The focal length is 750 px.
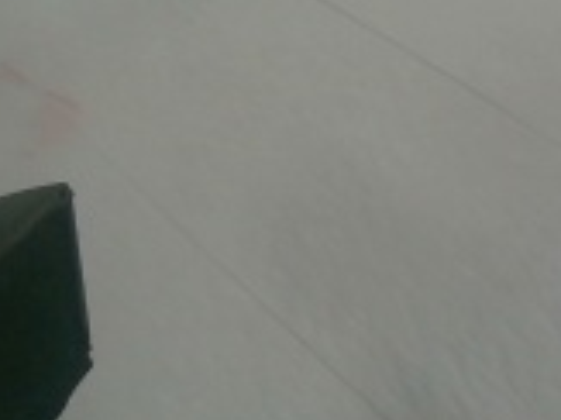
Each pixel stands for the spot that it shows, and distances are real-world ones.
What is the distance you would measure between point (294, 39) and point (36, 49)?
0.320ft

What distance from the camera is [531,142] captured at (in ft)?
0.707

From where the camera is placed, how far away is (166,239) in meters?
0.232

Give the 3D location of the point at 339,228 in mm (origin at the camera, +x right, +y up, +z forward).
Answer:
(18, -5, 218)

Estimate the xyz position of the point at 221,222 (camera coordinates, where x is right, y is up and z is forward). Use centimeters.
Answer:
(-1.7, -0.3, 22.9)

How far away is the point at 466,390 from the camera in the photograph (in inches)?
7.35

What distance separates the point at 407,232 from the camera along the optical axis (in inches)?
8.35

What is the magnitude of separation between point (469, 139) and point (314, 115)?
0.166 feet

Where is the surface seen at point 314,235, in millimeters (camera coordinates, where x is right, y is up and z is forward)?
(11, -7, 219)

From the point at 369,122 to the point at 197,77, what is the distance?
0.212ft

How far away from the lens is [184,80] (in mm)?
261

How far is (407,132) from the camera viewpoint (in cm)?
22.8

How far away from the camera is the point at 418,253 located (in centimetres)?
20.8

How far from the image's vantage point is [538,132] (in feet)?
0.711

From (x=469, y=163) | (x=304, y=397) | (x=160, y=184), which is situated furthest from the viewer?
(x=160, y=184)

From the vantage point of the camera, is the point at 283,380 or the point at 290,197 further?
the point at 290,197

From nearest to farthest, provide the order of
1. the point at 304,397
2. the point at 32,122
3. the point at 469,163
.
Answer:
the point at 304,397
the point at 469,163
the point at 32,122

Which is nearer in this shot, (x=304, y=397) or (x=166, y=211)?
(x=304, y=397)

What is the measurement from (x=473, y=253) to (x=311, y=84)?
0.266 feet

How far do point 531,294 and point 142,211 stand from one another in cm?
11.9

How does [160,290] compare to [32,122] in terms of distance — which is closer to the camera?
[160,290]

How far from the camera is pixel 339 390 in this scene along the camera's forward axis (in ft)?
0.642

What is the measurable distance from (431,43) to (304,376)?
0.383 feet
